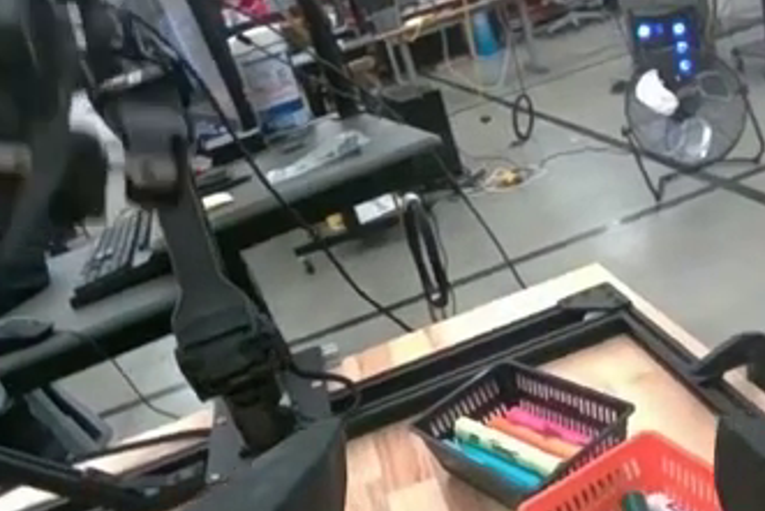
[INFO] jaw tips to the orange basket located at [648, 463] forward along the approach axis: 349 millimetres
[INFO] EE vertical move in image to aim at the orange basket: down
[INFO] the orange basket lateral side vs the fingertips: right
